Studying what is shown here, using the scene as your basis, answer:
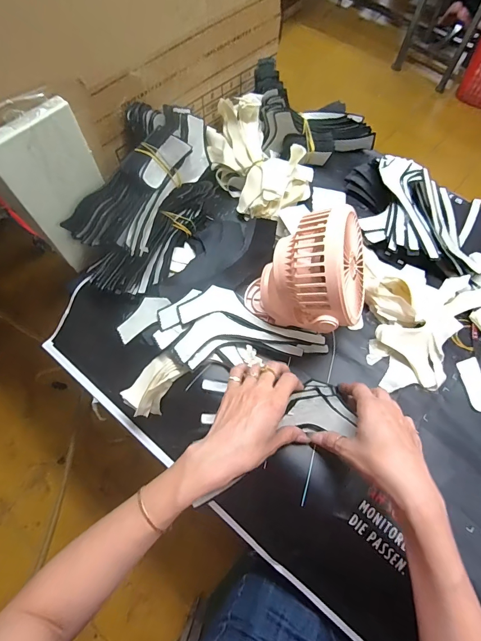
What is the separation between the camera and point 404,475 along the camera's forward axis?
300 mm

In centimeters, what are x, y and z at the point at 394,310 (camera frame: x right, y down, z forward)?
(19.9, -1.3, 45.5)

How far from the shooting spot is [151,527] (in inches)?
12.80

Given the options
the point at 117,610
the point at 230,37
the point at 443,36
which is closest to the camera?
the point at 230,37

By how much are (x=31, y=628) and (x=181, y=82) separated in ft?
1.985

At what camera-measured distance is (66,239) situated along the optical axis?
46.5 cm

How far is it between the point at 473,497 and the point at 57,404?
1.065 meters

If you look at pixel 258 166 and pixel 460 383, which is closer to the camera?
pixel 460 383

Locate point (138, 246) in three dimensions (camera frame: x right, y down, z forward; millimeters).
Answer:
(-126, -92, 434)

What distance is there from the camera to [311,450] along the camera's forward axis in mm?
412

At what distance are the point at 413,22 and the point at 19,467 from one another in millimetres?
2389

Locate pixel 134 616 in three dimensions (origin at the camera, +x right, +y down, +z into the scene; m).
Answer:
(-0.279, 0.774, 0.916)

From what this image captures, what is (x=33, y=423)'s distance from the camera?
1.068m

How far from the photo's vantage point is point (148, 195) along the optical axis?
0.428 m

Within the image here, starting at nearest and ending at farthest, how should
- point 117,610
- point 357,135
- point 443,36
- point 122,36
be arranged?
point 122,36
point 357,135
point 117,610
point 443,36

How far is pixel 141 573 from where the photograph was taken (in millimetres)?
958

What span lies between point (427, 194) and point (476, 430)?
0.352 meters

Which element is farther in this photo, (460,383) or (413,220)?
(413,220)

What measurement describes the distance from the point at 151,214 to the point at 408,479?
39.9cm

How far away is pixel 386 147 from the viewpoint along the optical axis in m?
1.701

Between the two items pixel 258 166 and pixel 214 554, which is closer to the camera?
pixel 258 166

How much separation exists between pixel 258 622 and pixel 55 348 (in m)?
0.465

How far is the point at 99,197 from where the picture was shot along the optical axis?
1.462 feet
